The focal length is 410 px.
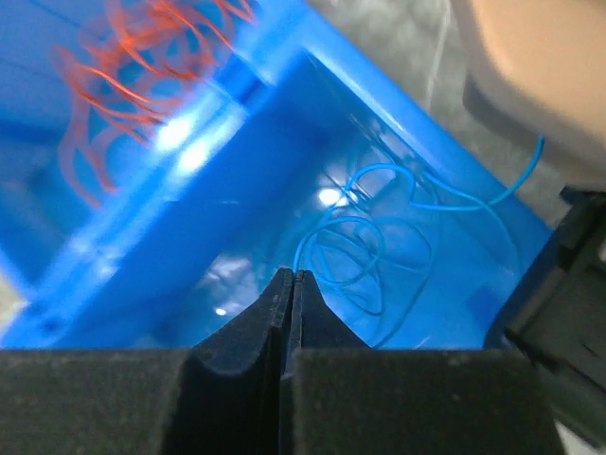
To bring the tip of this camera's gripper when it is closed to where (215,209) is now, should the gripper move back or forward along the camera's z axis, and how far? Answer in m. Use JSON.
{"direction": "forward", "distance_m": 0.054}

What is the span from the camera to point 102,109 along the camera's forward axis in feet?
0.927

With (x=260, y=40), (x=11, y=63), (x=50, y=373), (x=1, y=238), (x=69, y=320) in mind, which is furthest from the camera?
(x=1, y=238)

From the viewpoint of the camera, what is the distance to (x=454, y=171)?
135 mm

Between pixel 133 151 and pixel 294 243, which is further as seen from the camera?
pixel 133 151

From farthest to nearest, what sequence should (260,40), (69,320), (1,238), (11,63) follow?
(1,238)
(11,63)
(69,320)
(260,40)

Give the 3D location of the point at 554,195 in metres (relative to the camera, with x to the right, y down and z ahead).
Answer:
(0.141, -0.018, 0.227)

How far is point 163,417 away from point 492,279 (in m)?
0.236

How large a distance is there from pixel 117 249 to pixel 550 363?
0.510 ft

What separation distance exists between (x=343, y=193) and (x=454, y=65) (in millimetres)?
98

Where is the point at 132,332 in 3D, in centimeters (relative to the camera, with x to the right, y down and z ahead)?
(-10.6, 6.5, 25.5)

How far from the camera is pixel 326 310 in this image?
101 mm

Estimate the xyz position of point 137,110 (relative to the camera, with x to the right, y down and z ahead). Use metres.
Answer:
(-0.113, -0.080, 0.282)

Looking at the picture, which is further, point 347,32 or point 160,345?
point 160,345

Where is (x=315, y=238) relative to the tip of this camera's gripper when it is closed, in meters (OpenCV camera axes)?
(0.011, -0.011, 0.112)

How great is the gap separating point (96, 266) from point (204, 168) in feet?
0.210

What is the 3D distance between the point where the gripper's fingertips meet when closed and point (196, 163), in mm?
58

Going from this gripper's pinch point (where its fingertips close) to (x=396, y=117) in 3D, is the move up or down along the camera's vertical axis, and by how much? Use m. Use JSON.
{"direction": "up", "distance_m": 0.055}

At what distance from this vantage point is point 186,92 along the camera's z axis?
0.892 feet

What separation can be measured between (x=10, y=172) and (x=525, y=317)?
0.334 m

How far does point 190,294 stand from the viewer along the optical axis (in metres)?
0.285

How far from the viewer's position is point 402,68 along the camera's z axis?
0.800ft

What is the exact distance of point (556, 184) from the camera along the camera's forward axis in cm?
22.6

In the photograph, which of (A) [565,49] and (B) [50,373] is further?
(A) [565,49]

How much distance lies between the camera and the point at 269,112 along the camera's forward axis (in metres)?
0.163

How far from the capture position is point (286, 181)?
0.255 meters

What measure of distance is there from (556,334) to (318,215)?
0.172 metres
